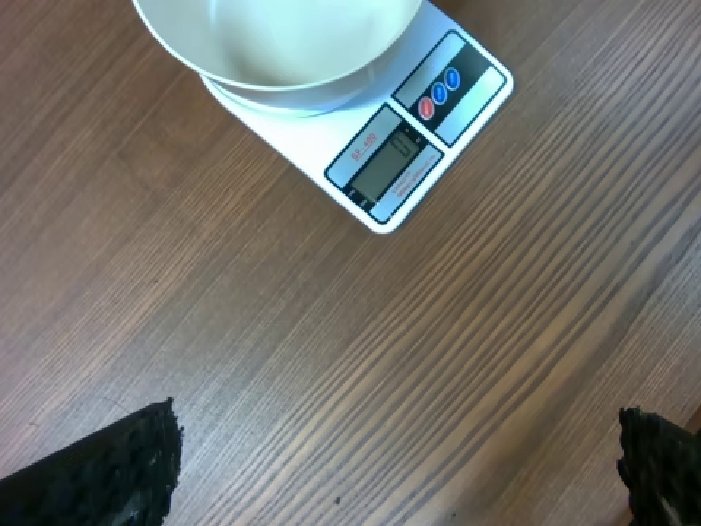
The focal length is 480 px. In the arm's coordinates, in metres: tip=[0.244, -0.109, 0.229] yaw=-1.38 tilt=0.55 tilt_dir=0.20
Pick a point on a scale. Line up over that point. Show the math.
Scale: at (374, 148)
Going straight down, the gripper lands at: (410, 345)
Offset right in the image ≈ -0.027 m
Offset up in the image ≈ 0.135 m
Image right, in the arm's axes = (cos(yaw), sin(yaw)) = (cos(-1.38), sin(-1.38)) = (0.190, -0.982)
Image up, in the arm's axes = (-sin(yaw), cos(yaw)) = (0.982, 0.190)
Move = offset right × image right + offset up × image up = -0.027 × (0.190, -0.982) + 0.135 × (0.982, 0.190) = (0.127, 0.052) m
New position = tip + move = (0.244, -0.109) + (0.127, 0.052) = (0.371, -0.057) m
Distance to move = √(0.127² + 0.052²) = 0.137 m
Already lined up (within 0.02 m)? 0.137 ≥ 0.02, so no
